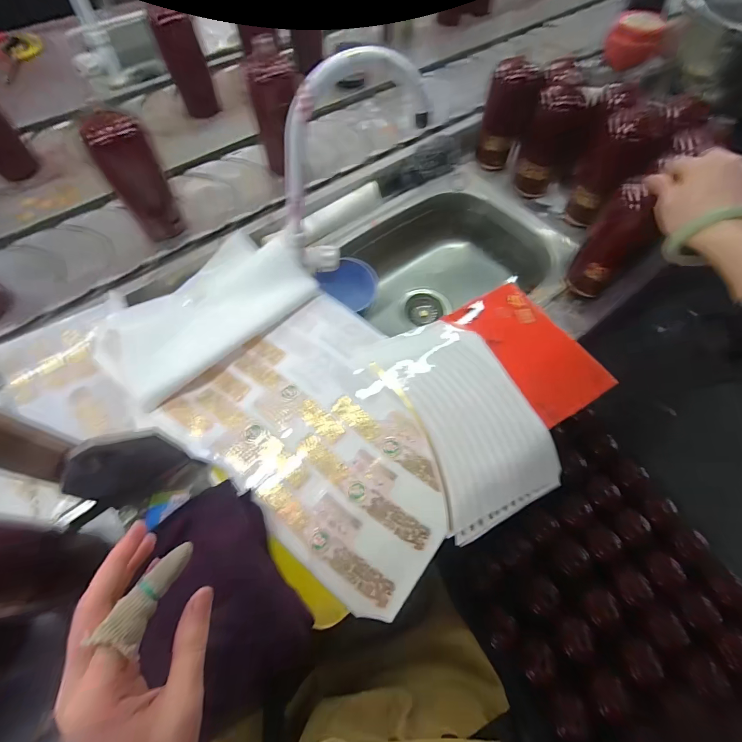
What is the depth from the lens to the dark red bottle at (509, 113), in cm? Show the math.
Edges: (523, 56), (487, 170)
Actual span parallel to the image plane: about 22.7 cm
Span in the image = sqrt((523 - 487)^2 + (170 - 56)^2) = 120 px
Focal length: about 350 px
Depth = focal length * actual span / span in the image = 350 * 22.7 / 120 = 66.2 cm
